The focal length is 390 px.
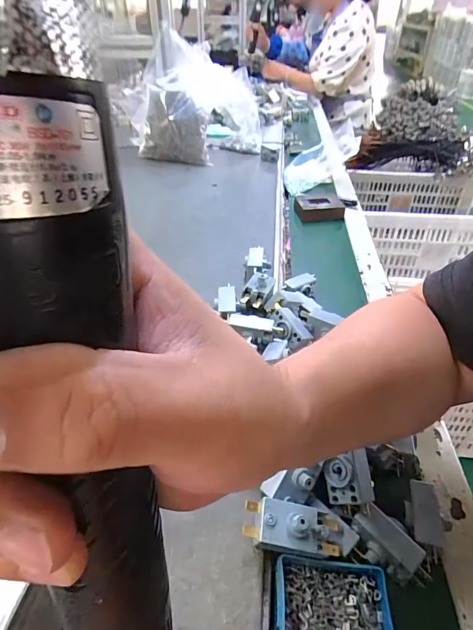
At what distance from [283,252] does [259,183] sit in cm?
21.1

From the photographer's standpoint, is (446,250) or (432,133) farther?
(432,133)

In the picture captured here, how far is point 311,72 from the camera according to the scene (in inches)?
58.11

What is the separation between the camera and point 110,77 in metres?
0.91

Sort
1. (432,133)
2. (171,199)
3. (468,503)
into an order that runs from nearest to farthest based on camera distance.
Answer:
1. (468,503)
2. (171,199)
3. (432,133)

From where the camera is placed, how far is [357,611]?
0.25m

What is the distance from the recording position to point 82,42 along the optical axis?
2.656ft

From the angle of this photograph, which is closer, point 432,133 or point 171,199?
point 171,199

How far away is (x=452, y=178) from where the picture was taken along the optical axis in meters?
1.26

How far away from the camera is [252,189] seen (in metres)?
0.75

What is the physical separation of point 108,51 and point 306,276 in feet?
2.25

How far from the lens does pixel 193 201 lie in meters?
0.68

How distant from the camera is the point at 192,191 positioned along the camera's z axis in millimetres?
709

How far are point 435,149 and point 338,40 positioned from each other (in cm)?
58.4

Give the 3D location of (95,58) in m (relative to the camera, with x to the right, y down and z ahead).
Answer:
(-0.301, -0.549, 0.842)

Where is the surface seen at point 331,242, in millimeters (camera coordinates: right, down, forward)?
(164, -125, 679)

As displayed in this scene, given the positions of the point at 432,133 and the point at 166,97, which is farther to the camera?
the point at 432,133

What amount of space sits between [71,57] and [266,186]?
0.52 meters

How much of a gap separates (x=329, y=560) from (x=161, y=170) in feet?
2.44

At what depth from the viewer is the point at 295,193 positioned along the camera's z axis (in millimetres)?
801

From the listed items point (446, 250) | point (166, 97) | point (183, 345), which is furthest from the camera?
point (446, 250)

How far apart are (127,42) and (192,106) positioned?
0.610 ft

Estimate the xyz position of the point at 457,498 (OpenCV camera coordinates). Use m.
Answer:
(0.179, 0.149, 0.318)
